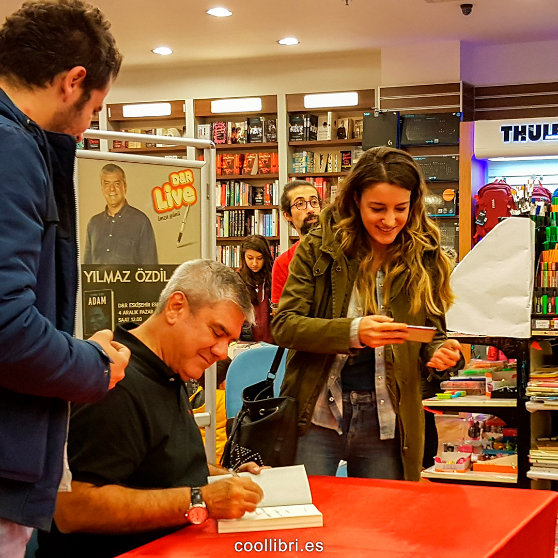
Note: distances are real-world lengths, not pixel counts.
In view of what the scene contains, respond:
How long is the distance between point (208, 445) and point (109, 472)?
1.85 m

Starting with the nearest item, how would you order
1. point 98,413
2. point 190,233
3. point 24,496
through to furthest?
point 24,496, point 98,413, point 190,233

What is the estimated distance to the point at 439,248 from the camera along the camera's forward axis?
257 centimetres

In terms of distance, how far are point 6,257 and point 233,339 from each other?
2.86 ft

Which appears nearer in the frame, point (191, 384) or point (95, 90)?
point (95, 90)

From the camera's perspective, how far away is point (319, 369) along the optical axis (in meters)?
2.39

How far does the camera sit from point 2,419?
48.2 inches

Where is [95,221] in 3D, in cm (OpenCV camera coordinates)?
(-76, -24, 319)

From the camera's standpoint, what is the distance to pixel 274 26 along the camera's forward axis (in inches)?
300

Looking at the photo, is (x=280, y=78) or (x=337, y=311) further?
(x=280, y=78)

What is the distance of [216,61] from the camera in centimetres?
912

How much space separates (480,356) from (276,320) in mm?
4808

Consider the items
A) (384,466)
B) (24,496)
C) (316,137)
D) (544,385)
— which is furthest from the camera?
(316,137)

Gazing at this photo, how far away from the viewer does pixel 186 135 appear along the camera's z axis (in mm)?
9141

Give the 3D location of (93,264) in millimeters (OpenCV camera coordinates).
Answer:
(-763, -60, 3174)

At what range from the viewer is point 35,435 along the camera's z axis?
1.25m

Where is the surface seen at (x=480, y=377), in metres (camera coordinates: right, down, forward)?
(1.21, 0.59, 4.63)

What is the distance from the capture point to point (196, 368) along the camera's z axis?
186 cm

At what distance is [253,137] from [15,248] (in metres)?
7.88

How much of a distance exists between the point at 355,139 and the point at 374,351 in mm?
6459

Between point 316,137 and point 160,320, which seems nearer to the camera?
point 160,320

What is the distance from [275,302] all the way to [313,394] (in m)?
2.13

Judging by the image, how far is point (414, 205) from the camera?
8.36 ft
